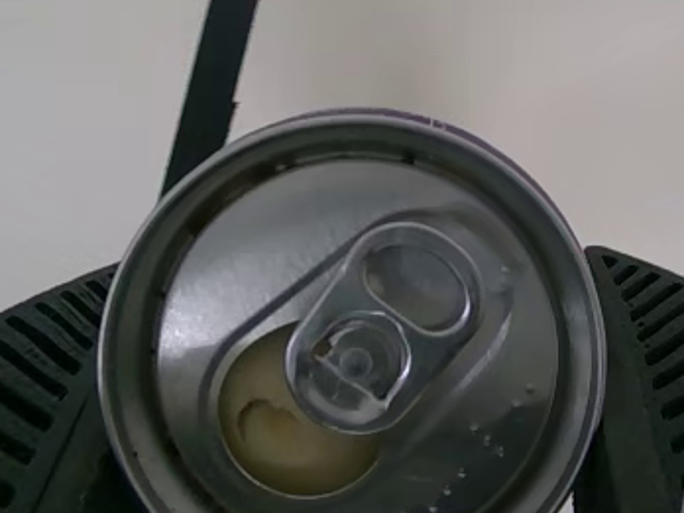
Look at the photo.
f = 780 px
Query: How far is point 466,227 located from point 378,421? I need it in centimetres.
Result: 2.4 centimetres.
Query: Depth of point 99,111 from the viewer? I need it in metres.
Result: 0.303 metres.
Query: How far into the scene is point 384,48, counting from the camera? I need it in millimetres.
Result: 302 millimetres.
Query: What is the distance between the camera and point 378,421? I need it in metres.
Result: 0.083 metres.
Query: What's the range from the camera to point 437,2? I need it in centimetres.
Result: 30.1 centimetres.
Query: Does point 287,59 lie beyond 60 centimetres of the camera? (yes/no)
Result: No.
